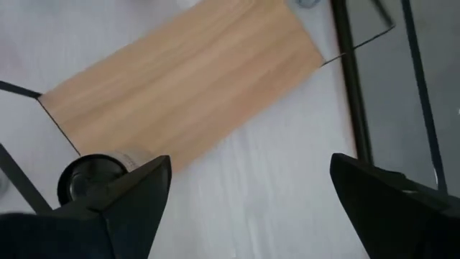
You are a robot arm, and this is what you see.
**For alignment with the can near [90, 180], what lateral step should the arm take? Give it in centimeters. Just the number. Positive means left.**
+12.2

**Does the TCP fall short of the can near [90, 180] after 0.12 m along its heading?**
no

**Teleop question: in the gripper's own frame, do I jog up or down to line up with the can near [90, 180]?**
down

